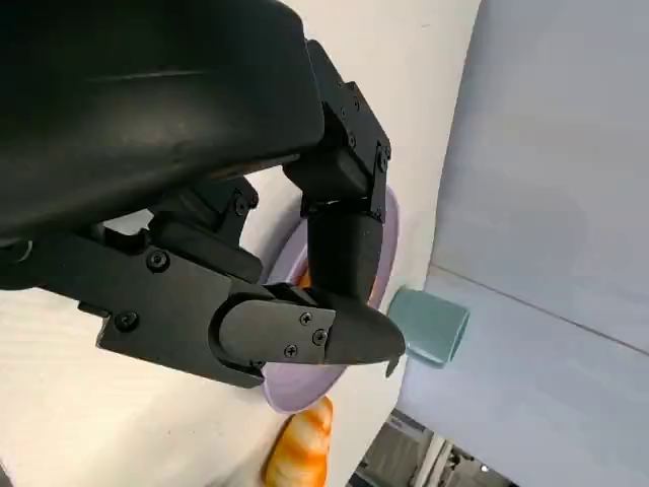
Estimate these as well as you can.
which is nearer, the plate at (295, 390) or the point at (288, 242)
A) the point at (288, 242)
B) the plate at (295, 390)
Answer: A
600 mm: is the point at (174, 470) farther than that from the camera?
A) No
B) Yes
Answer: A
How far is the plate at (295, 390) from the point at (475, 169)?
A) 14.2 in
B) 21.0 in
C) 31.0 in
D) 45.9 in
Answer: A
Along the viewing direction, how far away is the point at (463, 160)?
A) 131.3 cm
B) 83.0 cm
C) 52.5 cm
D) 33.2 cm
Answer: C
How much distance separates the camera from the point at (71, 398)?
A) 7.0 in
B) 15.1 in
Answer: A
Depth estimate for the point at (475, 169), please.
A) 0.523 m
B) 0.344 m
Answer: A
